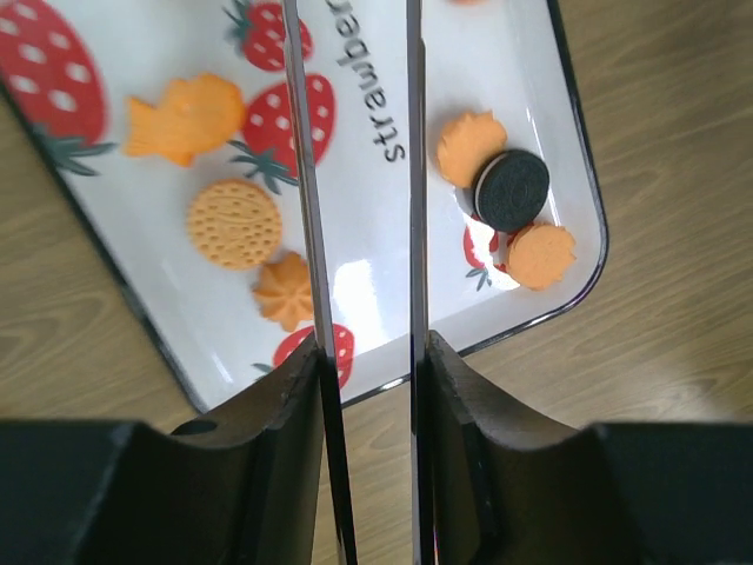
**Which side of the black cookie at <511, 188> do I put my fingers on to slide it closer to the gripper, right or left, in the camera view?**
Right

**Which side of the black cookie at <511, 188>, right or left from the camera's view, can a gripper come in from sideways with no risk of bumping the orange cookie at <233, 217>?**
Right

